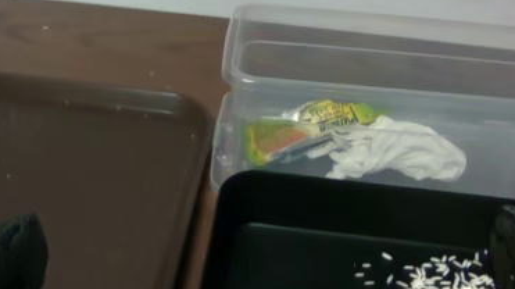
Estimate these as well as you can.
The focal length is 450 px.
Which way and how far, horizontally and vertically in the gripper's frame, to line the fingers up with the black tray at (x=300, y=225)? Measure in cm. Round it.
3 centimeters right, 15 centimeters down.

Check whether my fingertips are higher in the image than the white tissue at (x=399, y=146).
No.

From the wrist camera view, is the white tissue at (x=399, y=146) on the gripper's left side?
No.

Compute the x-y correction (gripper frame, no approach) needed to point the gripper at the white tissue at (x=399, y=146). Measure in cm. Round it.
10 centimeters right, 11 centimeters down.

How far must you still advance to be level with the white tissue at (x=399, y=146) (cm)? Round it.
21 centimeters.

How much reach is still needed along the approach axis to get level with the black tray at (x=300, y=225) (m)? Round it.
0.17 meters.

